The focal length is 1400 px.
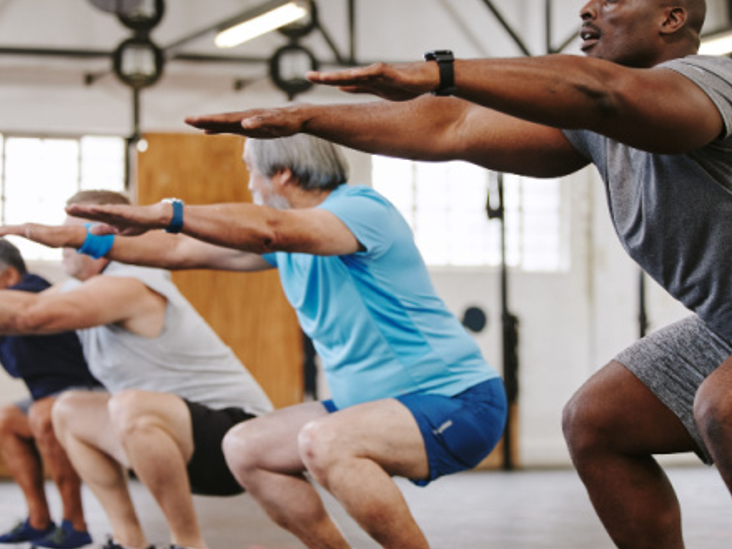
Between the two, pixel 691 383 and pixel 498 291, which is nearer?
pixel 691 383

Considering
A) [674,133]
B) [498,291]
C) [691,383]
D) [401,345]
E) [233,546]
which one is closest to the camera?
[674,133]

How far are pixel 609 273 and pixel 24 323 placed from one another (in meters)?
9.22

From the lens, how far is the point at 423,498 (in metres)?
7.98

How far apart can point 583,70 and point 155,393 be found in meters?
2.28

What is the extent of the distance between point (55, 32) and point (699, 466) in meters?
6.70

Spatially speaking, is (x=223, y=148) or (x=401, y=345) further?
(x=223, y=148)

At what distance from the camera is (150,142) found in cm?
1030

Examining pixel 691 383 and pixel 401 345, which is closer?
pixel 691 383

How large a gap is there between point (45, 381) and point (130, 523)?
3.18 ft

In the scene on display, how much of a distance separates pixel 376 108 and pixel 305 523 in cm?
141

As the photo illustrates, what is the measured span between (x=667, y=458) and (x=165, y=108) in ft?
17.7

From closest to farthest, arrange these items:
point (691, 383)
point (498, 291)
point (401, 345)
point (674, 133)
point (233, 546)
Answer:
point (674, 133), point (691, 383), point (401, 345), point (233, 546), point (498, 291)

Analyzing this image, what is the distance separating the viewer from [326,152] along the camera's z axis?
3304 millimetres

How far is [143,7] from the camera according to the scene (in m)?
9.88

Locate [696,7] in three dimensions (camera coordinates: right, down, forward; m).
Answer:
(0.54, -0.43, 2.27)

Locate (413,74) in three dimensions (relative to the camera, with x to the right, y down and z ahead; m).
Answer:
(0.06, -0.25, 1.76)

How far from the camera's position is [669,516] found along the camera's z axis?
2439 mm

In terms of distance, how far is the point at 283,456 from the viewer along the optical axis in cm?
324

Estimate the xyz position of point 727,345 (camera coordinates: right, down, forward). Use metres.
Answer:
(0.62, 0.12, 2.38)

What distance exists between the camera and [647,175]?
217 centimetres

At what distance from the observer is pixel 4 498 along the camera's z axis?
26.4ft

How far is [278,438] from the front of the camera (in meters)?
3.24
